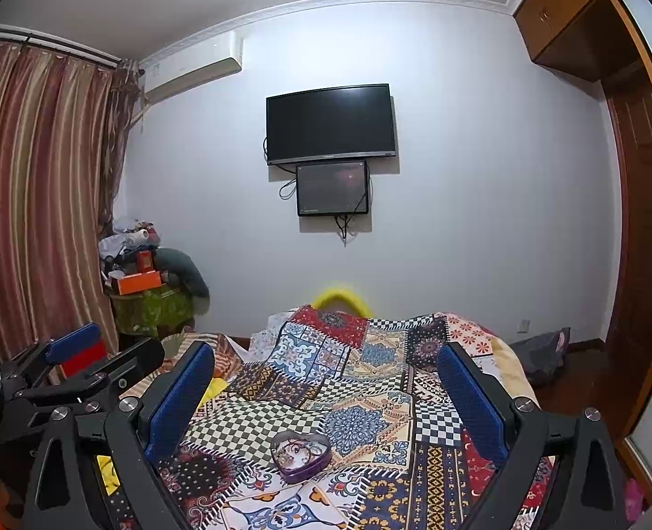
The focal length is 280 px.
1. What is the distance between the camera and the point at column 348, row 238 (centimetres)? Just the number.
160.8
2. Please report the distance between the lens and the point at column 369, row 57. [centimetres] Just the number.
137.4
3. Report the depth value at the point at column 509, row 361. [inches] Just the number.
26.0
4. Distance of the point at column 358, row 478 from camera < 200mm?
no
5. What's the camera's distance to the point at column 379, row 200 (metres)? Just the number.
1.534
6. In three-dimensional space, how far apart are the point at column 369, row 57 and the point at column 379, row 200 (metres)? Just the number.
0.933
